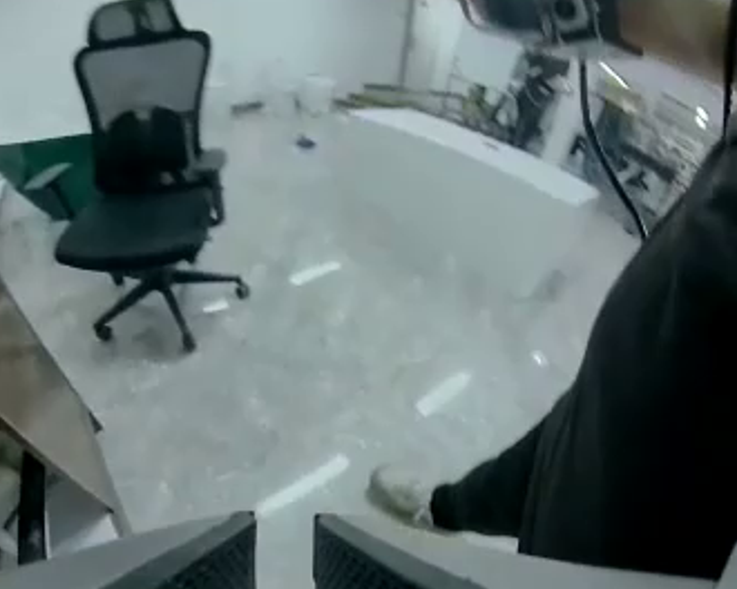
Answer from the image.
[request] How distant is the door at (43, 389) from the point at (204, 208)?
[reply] 0.8 meters.
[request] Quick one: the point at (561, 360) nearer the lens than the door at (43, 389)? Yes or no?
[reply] No.
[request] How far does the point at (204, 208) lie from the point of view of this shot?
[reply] 1.0 meters.
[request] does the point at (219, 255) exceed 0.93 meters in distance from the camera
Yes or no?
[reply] Yes.
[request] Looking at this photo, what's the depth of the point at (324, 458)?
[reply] 0.9 meters.
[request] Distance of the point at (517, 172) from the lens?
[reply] 1.7 meters.
